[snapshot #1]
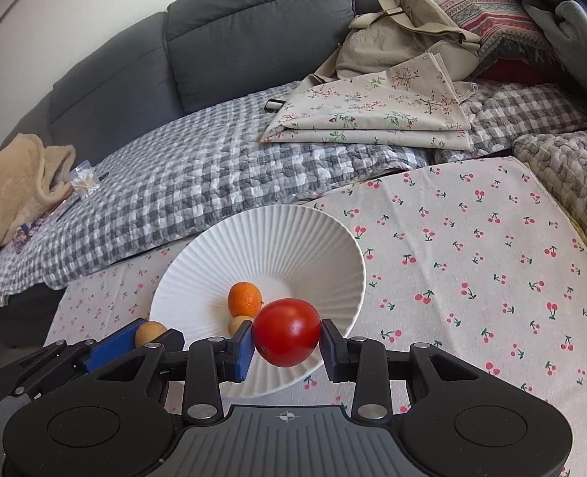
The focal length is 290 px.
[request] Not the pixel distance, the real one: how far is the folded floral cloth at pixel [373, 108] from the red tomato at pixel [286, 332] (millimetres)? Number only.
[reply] 392
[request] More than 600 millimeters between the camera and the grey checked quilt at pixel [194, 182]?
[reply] no
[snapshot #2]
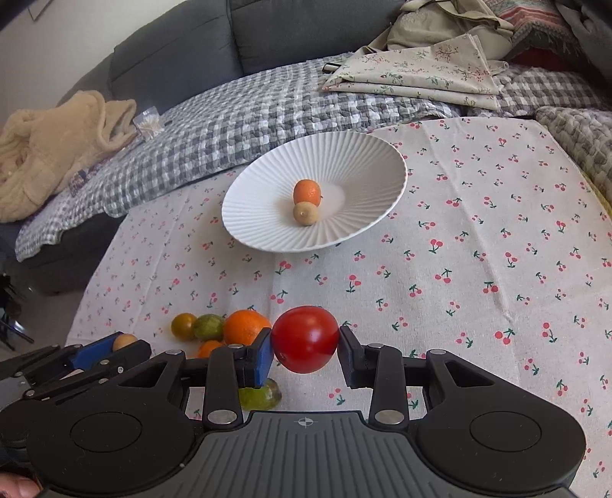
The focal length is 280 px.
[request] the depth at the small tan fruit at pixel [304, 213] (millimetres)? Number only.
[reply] 294
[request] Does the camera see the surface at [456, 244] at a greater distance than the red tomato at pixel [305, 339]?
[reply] yes
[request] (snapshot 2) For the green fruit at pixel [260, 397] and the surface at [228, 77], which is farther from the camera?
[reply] surface at [228, 77]
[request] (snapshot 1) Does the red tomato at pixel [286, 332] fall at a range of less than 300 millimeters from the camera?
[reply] yes
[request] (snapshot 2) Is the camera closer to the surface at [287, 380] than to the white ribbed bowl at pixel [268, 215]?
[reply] yes
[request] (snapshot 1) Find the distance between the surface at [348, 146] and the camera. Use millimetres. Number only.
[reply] 385
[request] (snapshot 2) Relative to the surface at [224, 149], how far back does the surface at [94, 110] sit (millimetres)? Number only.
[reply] 323
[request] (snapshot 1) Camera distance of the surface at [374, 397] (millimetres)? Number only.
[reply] 60
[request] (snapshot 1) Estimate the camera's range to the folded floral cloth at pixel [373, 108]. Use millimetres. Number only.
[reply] 403
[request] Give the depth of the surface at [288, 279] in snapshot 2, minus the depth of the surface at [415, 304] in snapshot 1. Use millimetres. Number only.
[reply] 48
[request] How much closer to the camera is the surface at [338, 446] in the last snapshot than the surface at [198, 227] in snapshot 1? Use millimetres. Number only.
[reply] 350
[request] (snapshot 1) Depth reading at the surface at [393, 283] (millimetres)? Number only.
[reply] 261
